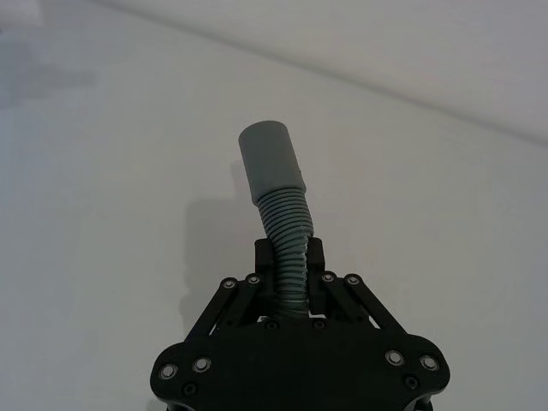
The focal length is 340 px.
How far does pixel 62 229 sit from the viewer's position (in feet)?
0.76

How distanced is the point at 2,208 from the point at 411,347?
0.27 meters

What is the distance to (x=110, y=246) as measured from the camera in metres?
0.23

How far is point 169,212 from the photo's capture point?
24.5cm

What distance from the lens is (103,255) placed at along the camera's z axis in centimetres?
22.4

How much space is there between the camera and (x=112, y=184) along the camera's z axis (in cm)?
25.3

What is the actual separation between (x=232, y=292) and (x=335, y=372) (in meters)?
0.06

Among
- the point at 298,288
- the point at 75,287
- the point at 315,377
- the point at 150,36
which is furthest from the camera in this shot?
the point at 150,36

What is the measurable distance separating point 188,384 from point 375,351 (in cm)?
5.6

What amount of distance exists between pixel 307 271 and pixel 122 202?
0.16 meters

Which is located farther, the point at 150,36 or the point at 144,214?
the point at 150,36

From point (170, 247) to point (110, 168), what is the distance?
8.6cm

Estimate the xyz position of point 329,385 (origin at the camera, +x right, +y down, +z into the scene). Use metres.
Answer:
(0.015, 0.050, 0.093)

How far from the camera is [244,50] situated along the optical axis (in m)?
0.35

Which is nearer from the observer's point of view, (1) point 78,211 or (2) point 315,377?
(2) point 315,377

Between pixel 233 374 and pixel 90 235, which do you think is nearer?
pixel 233 374

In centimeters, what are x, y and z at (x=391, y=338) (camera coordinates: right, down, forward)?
(3.7, 4.3, 10.7)

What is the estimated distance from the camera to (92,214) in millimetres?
240

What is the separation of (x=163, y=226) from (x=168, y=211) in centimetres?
1.2

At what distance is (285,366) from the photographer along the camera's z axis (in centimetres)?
9.9

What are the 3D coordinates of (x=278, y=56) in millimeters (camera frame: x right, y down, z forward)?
(3, -153, 343)

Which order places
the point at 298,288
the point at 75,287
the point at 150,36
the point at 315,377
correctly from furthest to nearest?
the point at 150,36
the point at 75,287
the point at 298,288
the point at 315,377

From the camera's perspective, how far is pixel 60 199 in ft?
0.80
